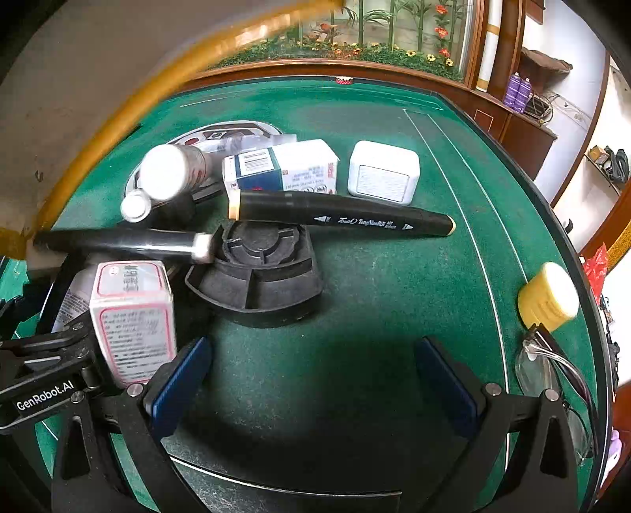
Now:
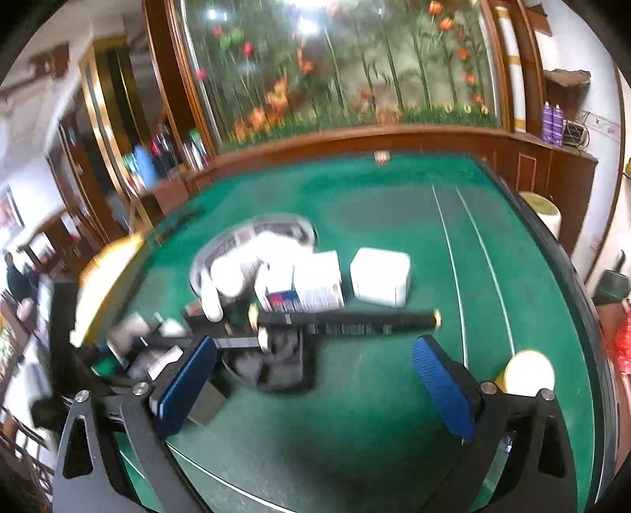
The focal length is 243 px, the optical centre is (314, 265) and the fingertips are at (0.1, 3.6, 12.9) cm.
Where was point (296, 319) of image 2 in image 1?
[300, 201]
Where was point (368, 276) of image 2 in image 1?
[374, 164]
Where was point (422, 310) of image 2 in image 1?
[433, 211]
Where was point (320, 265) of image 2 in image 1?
[307, 149]
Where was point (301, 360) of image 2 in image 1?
[312, 261]
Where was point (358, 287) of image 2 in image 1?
[358, 177]
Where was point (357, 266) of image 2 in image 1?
[358, 154]
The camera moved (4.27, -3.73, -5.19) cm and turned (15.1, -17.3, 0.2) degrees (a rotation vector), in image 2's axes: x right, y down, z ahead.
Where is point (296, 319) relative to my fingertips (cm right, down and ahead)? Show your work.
Match in image 1: (300, 201)
Lens distortion: small
With the camera's turn undone = (300, 201) rotated by (-15.1, 17.3, -0.2) degrees = (374, 266)
Parallax in x = 374 - 296 = 78 px
Pixels from centre = 374 - 314 = 60 px
Depth = (focal length * move right - pixels from centre * move ahead) / parallax = (243 * 4.27 - 60 * (-5.19)) / 78 = (1037.61 - (-311.4)) / 78 = 1349.01 / 78 = 17.3 cm
Right of the camera = (x - centre x) * depth / focal length = (296 - 314) * 17.3 / 243 = -1.3 cm
Down from the camera = (y - centre y) * depth / focal length = (319 - 265) * 17.3 / 243 = 3.8 cm
From the fingertips = (right, down, depth) - fingertips = (-1.3, 3.8, 17.3) - (0.1, 3.6, 12.9) = (-1.4, 0.2, 4.4) cm
Between the fingers? no
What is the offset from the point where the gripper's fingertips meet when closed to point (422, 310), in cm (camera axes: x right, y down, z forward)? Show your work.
Match in image 1: (433, 211)
Lens distortion: large, but it mostly cancels out here
With the camera's turn undone = (433, 211) rotated by (-15.1, 17.3, -0.2) degrees = (538, 271)
Parallax in x = 538 - 422 = 116 px
Pixels from centre = 538 - 314 = 224 px
Depth = (focal length * move right - pixels from centre * move ahead) / parallax = (243 * 4.27 - 224 * (-5.19)) / 116 = (1037.61 - (-1162.56)) / 116 = 2200.17 / 116 = 19.0 cm
Right of the camera ≈ 9.3 cm
Down from the camera ≈ 3.9 cm
From the fingertips = (right, down, depth) - fingertips = (9.3, 3.9, 19.0) - (0.1, 3.6, 12.9) = (9.2, 0.3, 6.1) cm
Between the fingers? no
